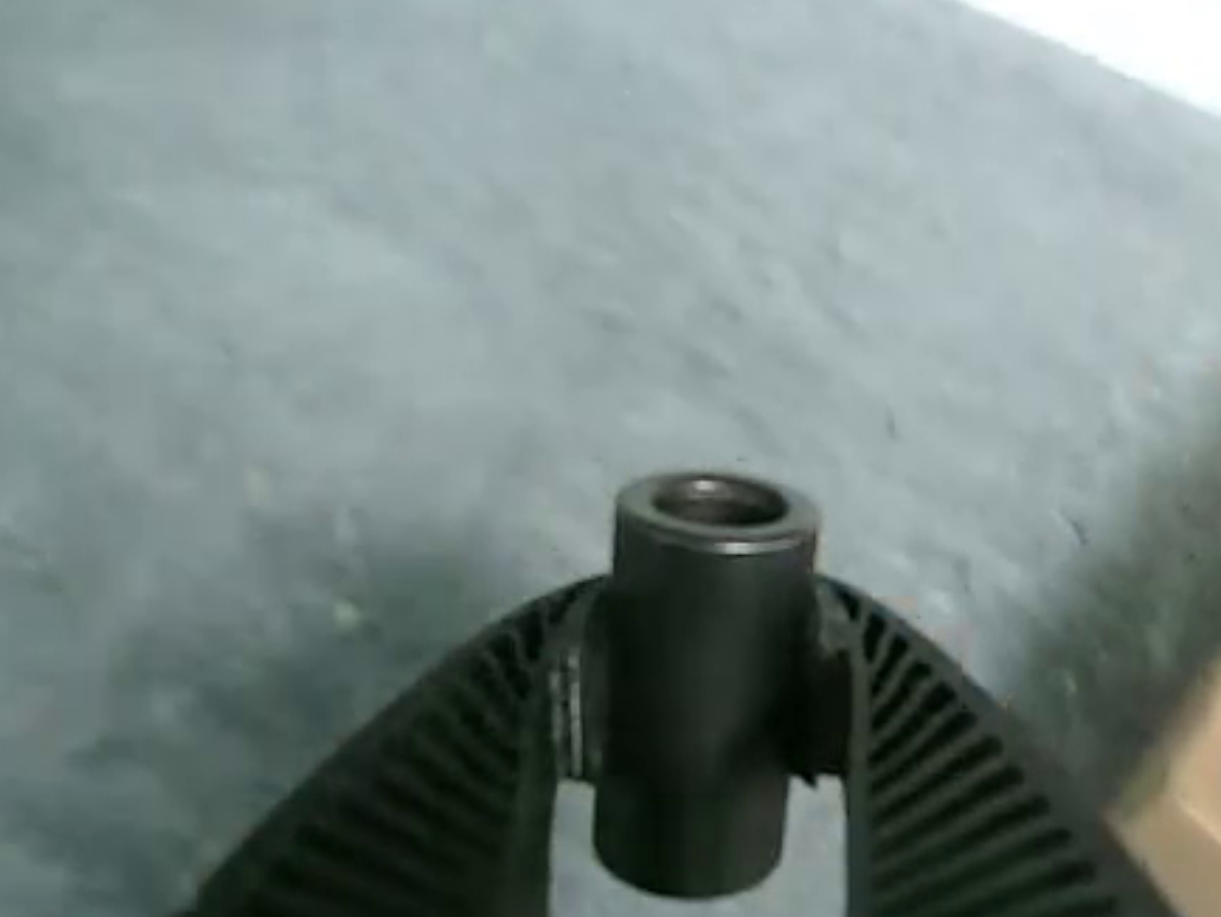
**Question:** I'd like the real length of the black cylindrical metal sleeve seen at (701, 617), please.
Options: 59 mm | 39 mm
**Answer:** 39 mm

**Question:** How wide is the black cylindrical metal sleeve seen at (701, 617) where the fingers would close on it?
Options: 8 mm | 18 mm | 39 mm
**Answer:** 18 mm

